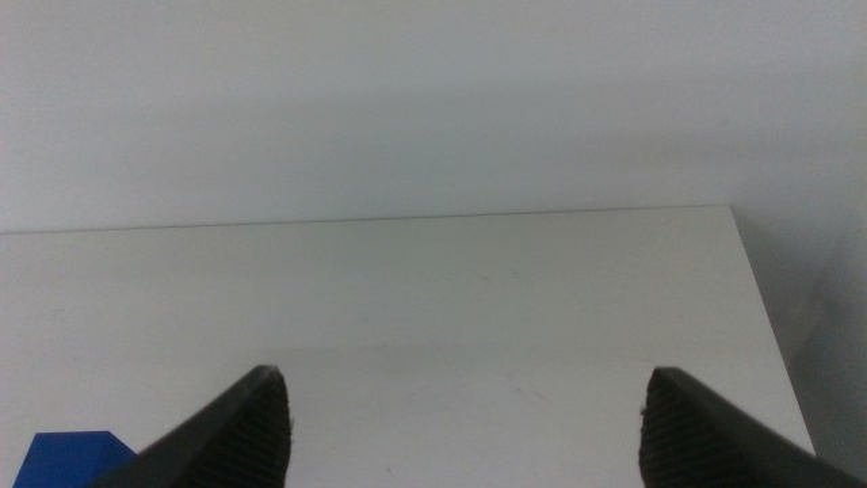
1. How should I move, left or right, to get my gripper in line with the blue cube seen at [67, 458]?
Left.
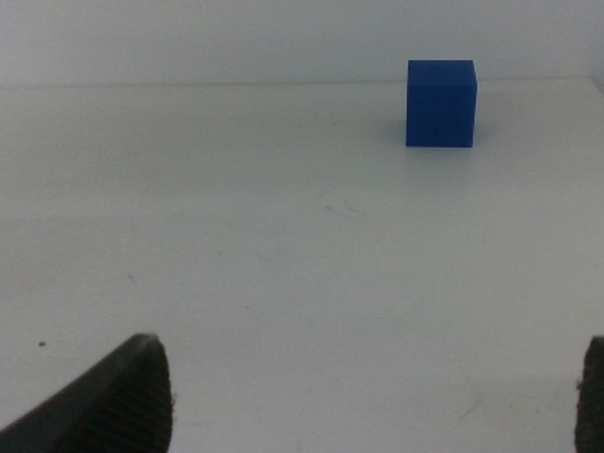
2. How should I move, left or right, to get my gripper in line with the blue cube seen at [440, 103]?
Right.
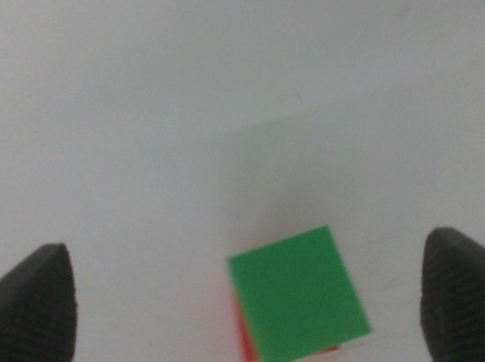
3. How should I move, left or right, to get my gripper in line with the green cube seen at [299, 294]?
Right.
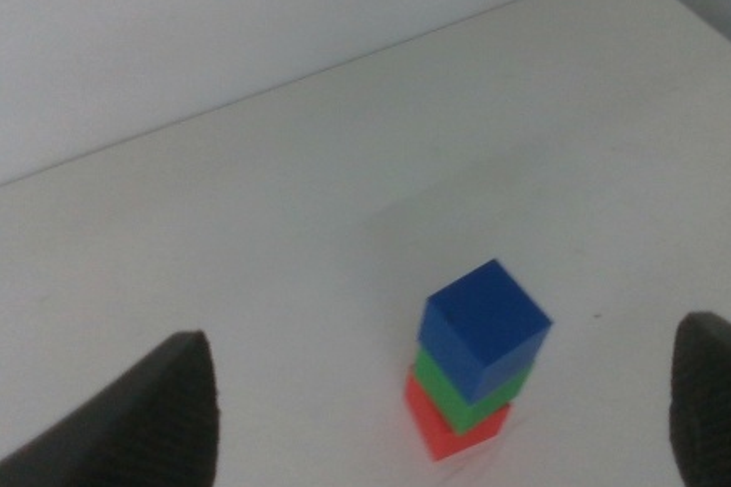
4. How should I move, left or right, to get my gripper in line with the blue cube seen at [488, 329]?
Right.
